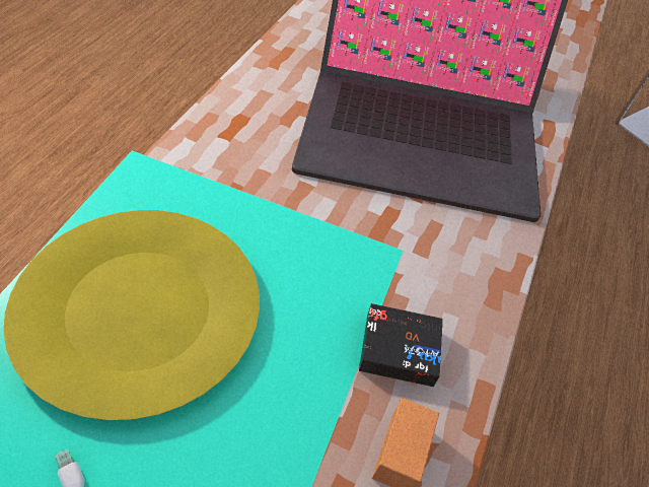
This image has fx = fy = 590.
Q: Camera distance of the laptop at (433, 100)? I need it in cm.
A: 90.4
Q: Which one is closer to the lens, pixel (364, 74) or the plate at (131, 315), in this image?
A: plate at (131, 315)
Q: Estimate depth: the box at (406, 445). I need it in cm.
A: 53.3
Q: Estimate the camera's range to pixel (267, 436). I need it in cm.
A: 56.6
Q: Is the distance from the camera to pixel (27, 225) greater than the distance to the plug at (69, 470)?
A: Yes
